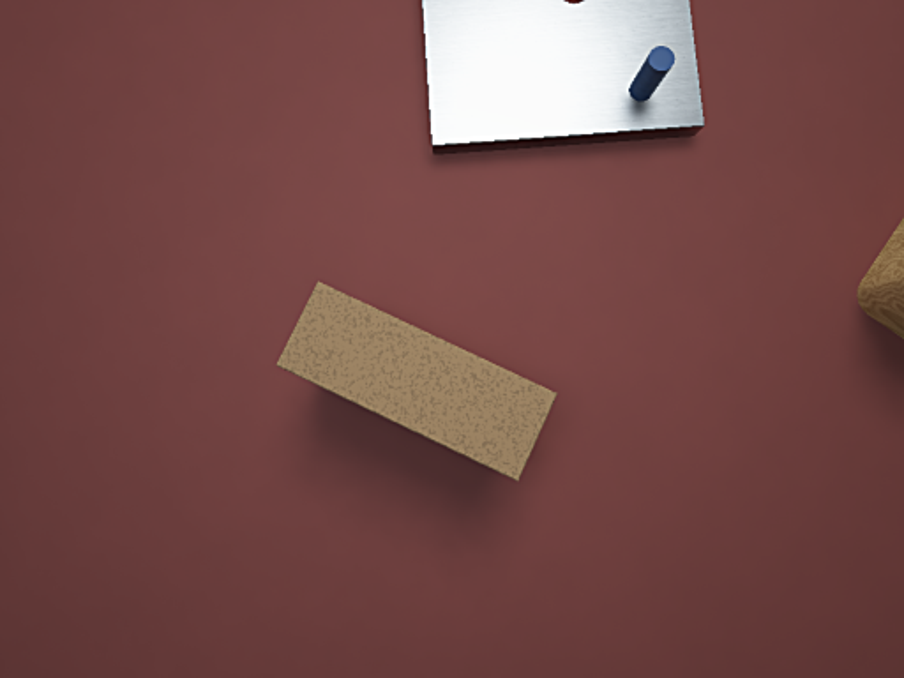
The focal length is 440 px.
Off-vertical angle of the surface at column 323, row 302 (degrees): 90
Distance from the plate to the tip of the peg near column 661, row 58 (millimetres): 34
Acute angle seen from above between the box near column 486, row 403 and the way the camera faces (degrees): 60
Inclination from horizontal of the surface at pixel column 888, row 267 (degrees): 90
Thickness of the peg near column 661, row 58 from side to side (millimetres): 18
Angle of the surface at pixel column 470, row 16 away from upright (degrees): 90
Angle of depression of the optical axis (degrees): 85
